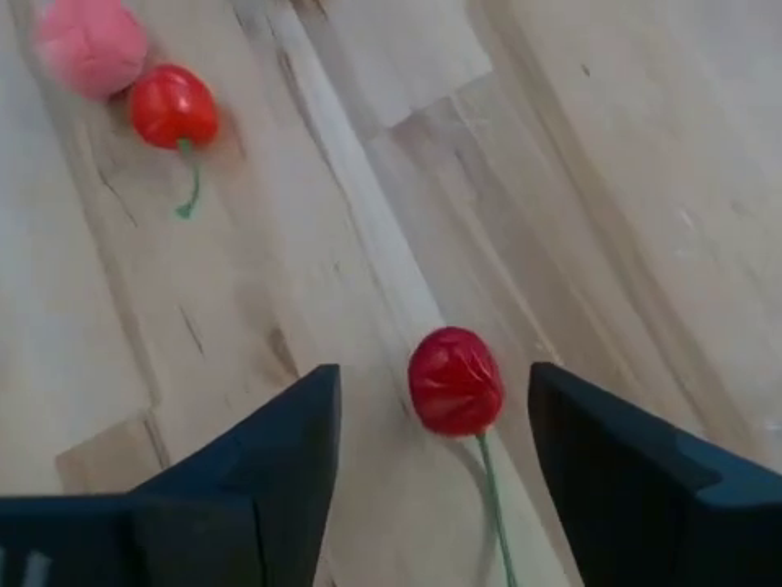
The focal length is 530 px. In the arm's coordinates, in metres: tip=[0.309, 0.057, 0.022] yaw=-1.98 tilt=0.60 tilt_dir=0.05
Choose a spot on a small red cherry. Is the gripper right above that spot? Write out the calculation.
Small red cherry: at (455, 379)
Spot straight below the gripper: (454, 387)
Error right in the picture: about 0.000 m
Error up in the picture: about 0.002 m
Picture right, in the arm's axes = (cos(yaw), sin(yaw)) = (cos(-1.98), sin(-1.98)) = (-0.398, -0.917)
Picture up, in the arm's axes = (-sin(yaw), cos(yaw)) = (0.917, -0.398)
Move = error right * picture right + error up * picture up = 0.000 * (-0.398, -0.917) + 0.002 * (0.917, -0.398) = (0.002, -0.001) m
New position = tip + move = (0.309, 0.057) + (0.002, -0.001) = (0.311, 0.056) m
Distance to move = sqrt(0.002^2 + (-0.001)^2) = 0.002 m
Lined up (within 0.02 m)? 0.002 < 0.02, so yes
